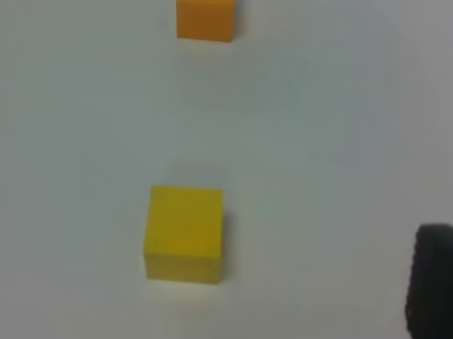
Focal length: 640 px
Input: Should you shift left or right to be lined up with the orange block?
Output: right
Input: How much farther forward along the gripper's pointing direction is the orange block than the fingertips? (Unit: mm)
Output: 264
